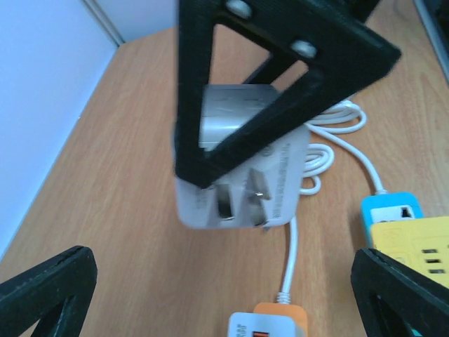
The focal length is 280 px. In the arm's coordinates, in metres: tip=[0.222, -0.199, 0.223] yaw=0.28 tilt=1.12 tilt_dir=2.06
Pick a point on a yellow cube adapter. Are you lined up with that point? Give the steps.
Yellow cube adapter: at (417, 242)
Going straight down, the gripper lands at: (310, 324)
Error right in the picture ≈ 0.086 m
Error up in the picture ≈ 0.040 m
Picture right, in the arm's axes = (cos(yaw), sin(yaw)) = (cos(0.28), sin(0.28)) = (0.961, 0.276)
Picture up, in the arm's axes = (-sin(yaw), cos(yaw)) = (-0.276, 0.961)
Move = error right × picture right + error up × picture up = 0.086 × (0.961, 0.276) + 0.040 × (-0.276, 0.961) = (0.072, 0.062) m
Target = tip + move = (0.222, -0.199) + (0.072, 0.062) = (0.294, -0.137) m
Length of the move = √(0.072² + 0.062²) = 0.095 m
Lined up (within 0.02 m)? 0.095 ≥ 0.02, so no
